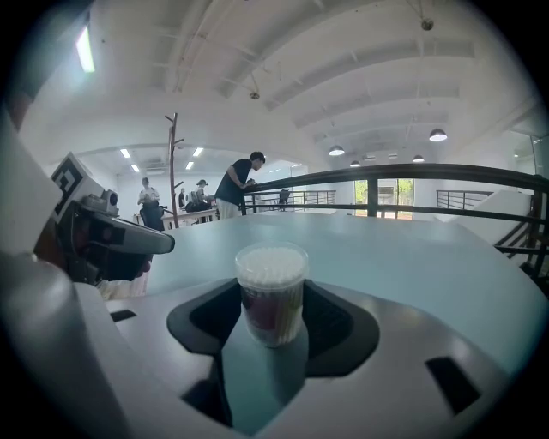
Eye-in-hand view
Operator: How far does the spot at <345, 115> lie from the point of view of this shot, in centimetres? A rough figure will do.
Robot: 334
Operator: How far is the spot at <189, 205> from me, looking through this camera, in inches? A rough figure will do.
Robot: 78
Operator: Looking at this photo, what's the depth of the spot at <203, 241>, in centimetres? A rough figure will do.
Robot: 42
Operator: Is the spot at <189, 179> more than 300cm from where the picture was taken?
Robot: yes
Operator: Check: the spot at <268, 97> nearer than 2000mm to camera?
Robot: no
